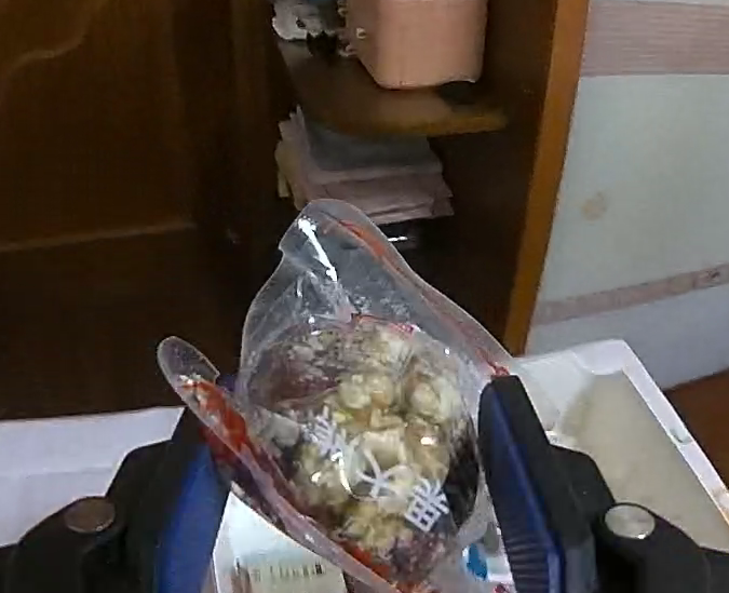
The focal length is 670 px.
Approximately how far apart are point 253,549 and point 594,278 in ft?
2.850

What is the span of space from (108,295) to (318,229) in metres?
1.647

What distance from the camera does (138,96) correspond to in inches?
53.37

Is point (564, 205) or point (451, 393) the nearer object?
point (451, 393)

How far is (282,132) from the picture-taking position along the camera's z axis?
139.7 centimetres

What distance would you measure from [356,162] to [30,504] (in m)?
0.933

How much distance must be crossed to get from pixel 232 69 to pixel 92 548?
4.669 feet

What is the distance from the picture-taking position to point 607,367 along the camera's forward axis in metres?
0.612

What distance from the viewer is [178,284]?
1678 millimetres

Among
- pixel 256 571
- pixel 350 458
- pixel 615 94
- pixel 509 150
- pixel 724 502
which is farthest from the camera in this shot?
pixel 509 150

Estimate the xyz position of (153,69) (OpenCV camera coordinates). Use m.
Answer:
(-0.457, -0.484, 1.327)

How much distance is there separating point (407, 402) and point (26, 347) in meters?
1.615

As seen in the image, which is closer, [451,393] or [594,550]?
[594,550]

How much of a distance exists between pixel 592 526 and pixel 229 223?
62.83 inches

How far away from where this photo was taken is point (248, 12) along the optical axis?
4.206 feet

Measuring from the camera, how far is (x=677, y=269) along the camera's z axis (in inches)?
47.02

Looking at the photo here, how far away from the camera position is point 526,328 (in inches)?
45.14

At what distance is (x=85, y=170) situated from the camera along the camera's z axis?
1.431 metres

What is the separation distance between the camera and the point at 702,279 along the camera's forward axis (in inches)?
48.73

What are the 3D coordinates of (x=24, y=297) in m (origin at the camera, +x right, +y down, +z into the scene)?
(-0.892, 0.020, 1.588)

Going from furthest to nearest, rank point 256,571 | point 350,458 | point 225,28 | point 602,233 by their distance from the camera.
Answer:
1. point 225,28
2. point 602,233
3. point 256,571
4. point 350,458

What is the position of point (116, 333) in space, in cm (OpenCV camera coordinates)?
(-60.6, 9.9, 154.9)

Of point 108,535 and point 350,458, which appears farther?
point 350,458
